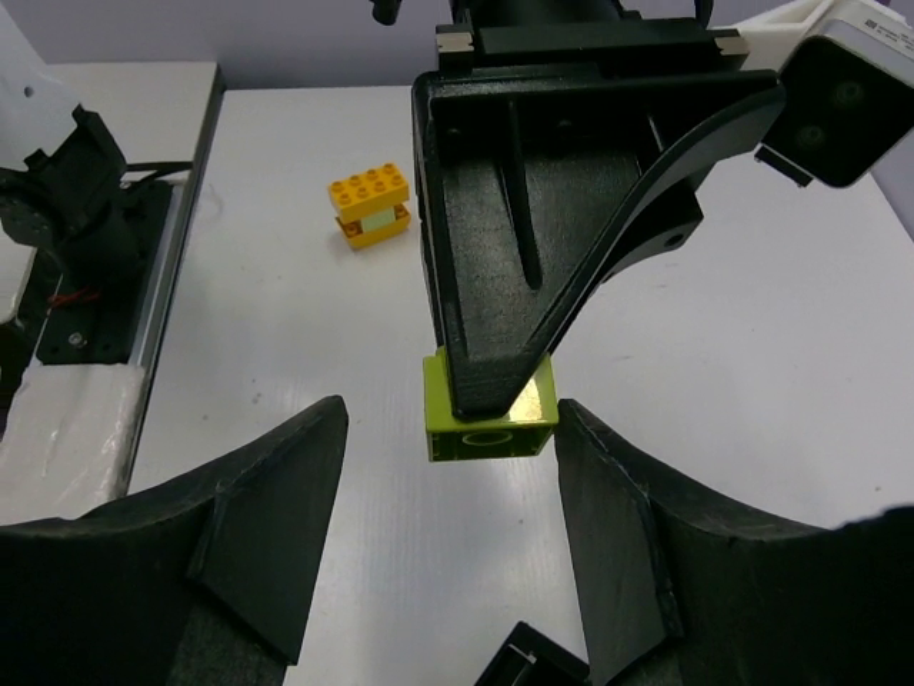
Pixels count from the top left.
If you extend the line from the yellow block at column 360, row 196 through the yellow-green lego at column 521, row 432 beyond the yellow-green lego at column 521, row 432, does it keep heading left or right horizontally? -> right
Which fits the blank to make this true, farther from or closer to: 'the yellow block at column 360, row 196 is ___ the camera than the yellow-green lego at column 521, row 432'? -> farther from
A list of the two items meant to run from right to left was accidentally written left to right. Which item heads that mistaken list, the yellow-green lego at column 521, row 432 or the yellow block at column 360, row 196? -> the yellow block
